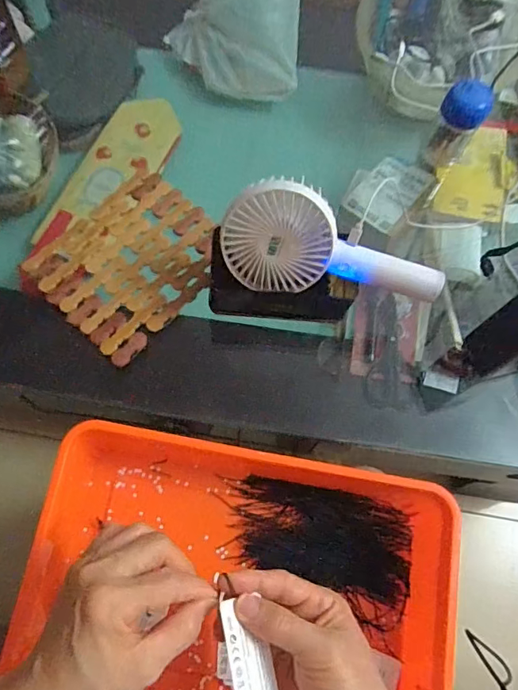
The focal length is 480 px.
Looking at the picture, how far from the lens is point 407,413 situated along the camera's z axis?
687 millimetres

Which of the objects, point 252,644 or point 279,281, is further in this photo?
point 279,281

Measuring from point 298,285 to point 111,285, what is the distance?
0.206 metres

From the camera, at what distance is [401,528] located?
16.31 inches

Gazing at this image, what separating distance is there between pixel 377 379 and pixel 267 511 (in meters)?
0.339

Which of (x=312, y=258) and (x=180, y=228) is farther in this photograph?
(x=180, y=228)

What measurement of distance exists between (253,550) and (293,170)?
665mm

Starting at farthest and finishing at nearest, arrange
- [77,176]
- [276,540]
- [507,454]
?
[77,176] → [507,454] → [276,540]

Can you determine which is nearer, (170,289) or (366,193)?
(170,289)

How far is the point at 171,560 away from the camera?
0.904 feet

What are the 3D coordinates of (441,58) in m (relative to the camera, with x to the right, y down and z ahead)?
(0.298, -0.468, 0.888)

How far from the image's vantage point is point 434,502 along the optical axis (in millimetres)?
383

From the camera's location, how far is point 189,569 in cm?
28.2

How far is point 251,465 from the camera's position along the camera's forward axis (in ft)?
1.394

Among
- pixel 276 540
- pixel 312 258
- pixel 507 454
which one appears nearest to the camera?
pixel 276 540

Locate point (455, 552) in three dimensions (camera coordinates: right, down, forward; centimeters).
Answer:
(14.5, 15.4, 34.9)

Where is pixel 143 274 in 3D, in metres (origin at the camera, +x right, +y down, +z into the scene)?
(-0.128, -0.076, 0.532)

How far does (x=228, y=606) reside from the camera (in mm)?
268

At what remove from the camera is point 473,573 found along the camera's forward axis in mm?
1287

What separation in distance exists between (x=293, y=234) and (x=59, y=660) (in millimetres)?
364

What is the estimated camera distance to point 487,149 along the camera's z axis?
2.819 ft

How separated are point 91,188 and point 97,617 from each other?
68.9cm

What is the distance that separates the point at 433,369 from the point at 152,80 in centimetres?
66.8
